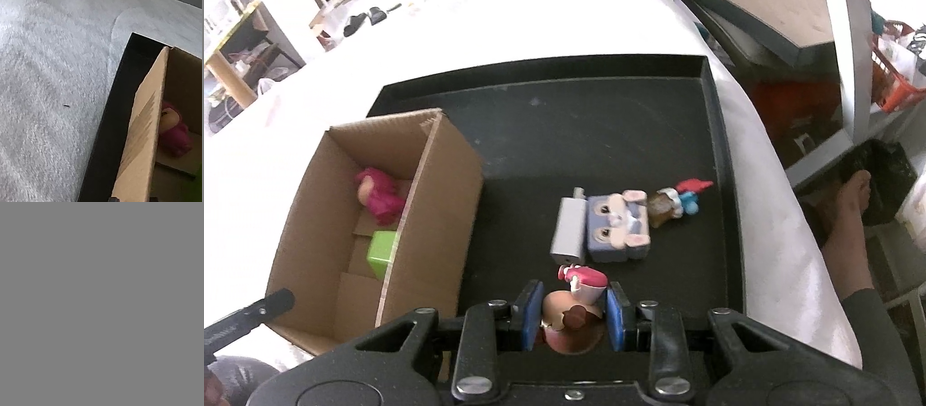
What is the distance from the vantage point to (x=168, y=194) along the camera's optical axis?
0.566 feet

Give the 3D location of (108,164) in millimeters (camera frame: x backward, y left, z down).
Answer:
(-189, -6, 56)

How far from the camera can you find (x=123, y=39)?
1.238ft

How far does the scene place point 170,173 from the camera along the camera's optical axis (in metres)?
0.18

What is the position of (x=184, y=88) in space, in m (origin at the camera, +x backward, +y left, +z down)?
(-0.208, -0.083, -0.014)

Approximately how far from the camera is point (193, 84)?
20.3 cm

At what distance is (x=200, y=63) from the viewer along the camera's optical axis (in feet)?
0.63

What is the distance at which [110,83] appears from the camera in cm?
28.2

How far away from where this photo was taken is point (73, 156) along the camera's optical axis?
19.6 centimetres

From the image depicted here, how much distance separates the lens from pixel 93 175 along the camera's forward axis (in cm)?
17.8

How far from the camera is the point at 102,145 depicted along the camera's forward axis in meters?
0.20
